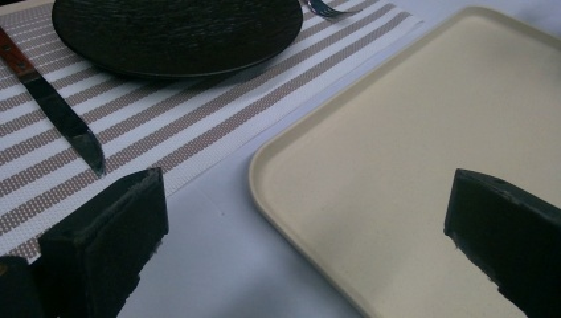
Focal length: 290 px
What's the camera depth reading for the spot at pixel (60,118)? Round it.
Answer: It's about 19 cm away.
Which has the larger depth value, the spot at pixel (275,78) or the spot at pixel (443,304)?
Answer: the spot at pixel (275,78)
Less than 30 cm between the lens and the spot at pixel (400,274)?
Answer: yes
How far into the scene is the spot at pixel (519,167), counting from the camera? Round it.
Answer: I'd estimate 21 cm.
